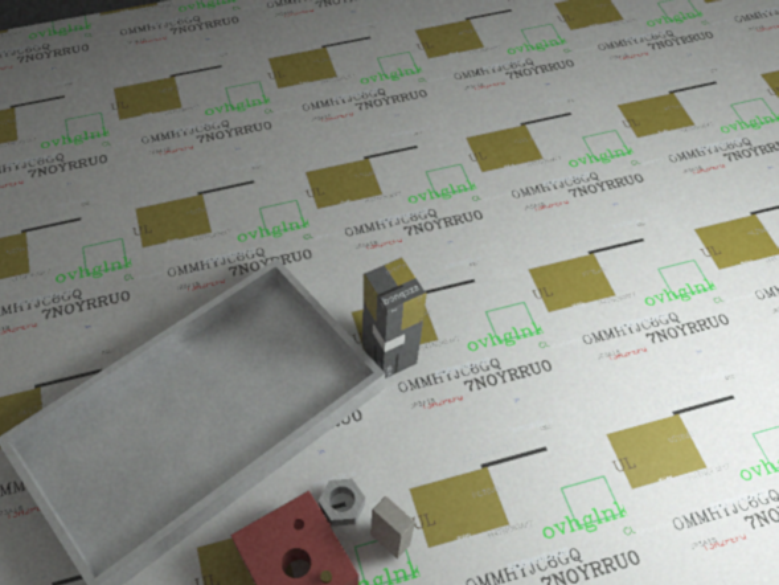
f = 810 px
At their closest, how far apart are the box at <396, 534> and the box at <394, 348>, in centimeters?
12.4
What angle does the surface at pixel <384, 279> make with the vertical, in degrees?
90
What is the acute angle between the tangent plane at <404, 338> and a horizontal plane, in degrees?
90
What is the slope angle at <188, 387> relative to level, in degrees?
0
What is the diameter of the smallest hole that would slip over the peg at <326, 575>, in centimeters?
0.8
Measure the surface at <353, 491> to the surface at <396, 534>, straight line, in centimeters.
6.9
